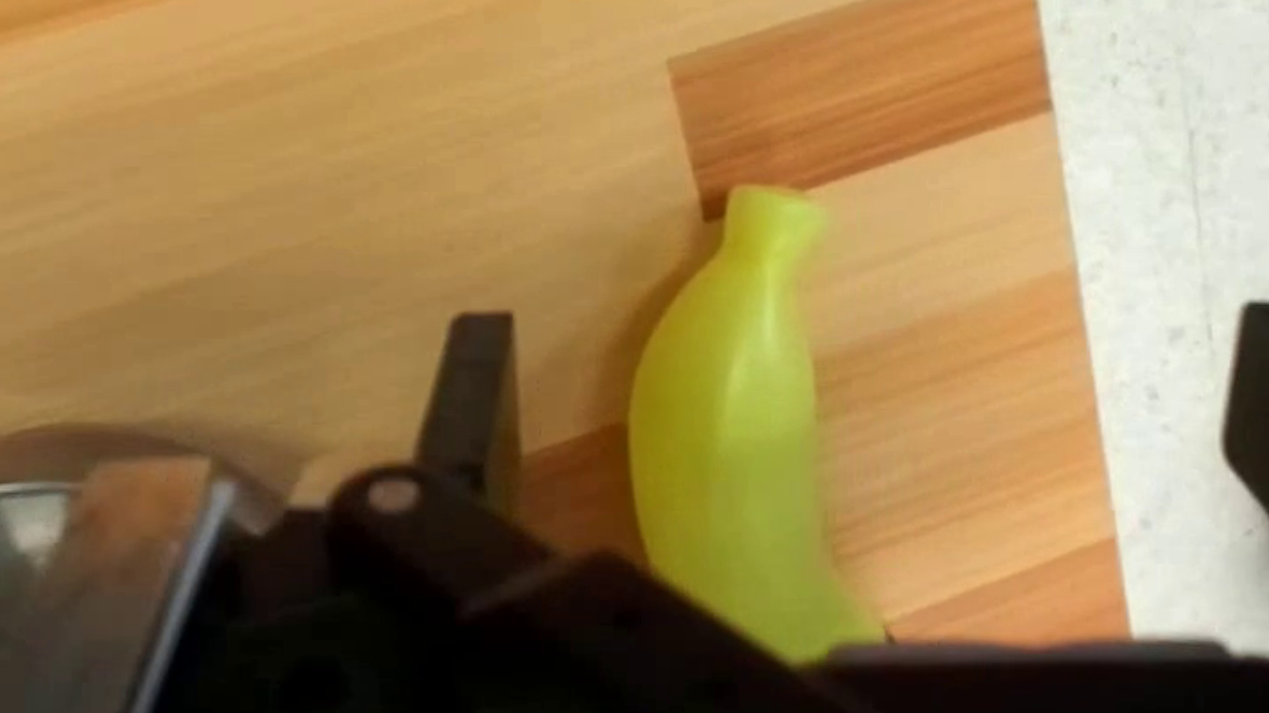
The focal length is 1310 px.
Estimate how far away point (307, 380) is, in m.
0.219
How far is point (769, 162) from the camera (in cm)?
22.7
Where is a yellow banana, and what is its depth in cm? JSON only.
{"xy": [732, 441], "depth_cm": 22.3}
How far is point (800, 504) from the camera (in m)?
0.233
